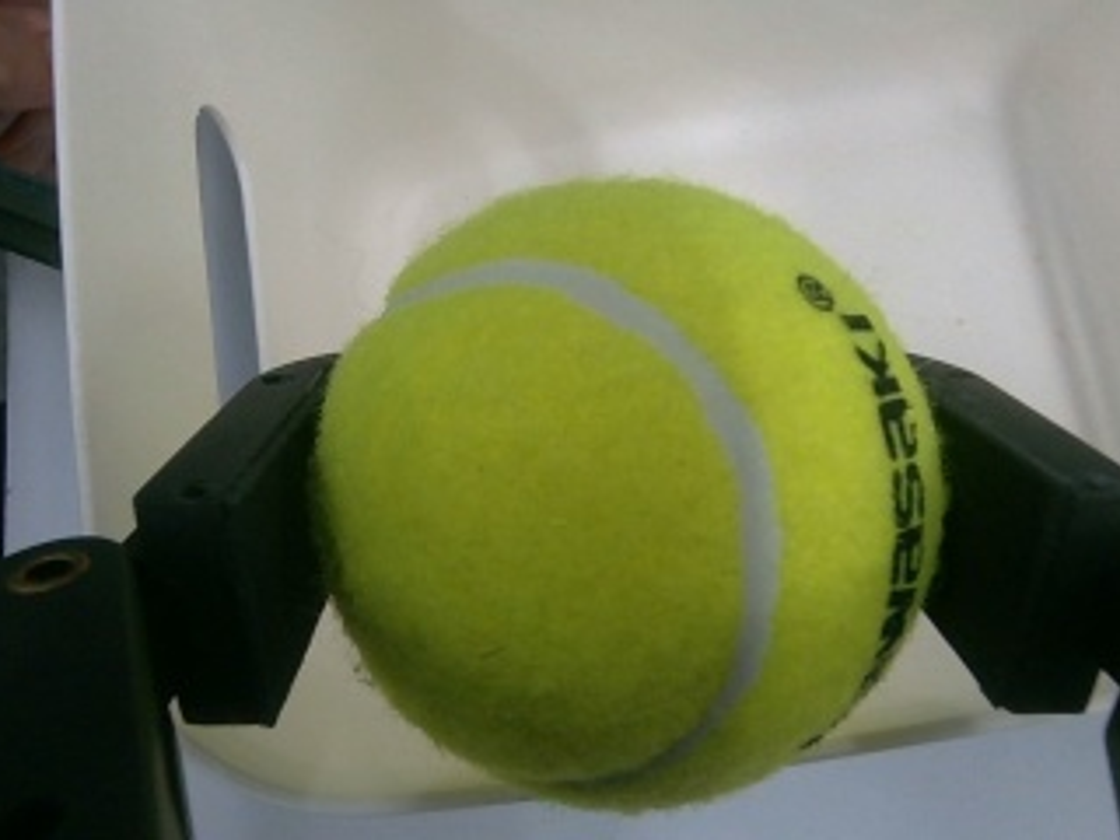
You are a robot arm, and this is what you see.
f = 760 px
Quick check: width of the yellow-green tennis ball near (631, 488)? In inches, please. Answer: 2.1 in
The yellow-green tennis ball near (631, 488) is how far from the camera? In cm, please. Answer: 5.6 cm
